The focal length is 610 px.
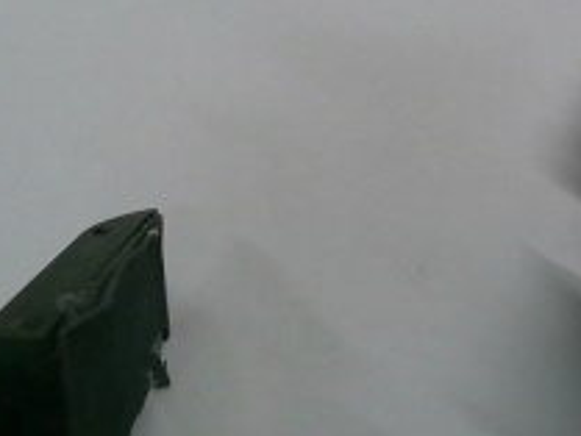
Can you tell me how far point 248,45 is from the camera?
0.139 meters

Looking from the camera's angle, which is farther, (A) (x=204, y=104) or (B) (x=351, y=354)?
(A) (x=204, y=104)

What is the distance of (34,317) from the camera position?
6.4cm

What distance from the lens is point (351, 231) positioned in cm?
11.4

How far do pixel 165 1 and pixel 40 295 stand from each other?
10.0cm

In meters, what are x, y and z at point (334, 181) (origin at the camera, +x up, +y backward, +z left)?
(0.007, -0.120, -0.009)

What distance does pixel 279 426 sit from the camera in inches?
3.91

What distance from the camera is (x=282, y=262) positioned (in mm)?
113

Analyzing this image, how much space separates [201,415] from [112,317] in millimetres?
36

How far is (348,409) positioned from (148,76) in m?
0.084

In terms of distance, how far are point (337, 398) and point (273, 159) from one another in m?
0.049

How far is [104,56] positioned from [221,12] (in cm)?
2.9

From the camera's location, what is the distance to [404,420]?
0.098m

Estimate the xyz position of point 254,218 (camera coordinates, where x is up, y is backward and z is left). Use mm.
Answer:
(0, -118, 7)

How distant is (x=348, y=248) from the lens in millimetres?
113

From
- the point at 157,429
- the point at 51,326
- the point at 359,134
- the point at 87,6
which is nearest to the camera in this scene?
the point at 51,326

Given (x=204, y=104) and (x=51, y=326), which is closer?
(x=51, y=326)

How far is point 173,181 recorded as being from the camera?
0.123 m

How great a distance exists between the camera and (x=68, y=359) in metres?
0.063

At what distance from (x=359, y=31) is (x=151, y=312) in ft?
0.277

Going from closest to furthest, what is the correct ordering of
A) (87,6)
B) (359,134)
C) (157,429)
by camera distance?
(157,429)
(359,134)
(87,6)

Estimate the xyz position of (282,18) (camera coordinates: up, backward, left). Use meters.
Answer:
(0.047, -0.142, 0.002)
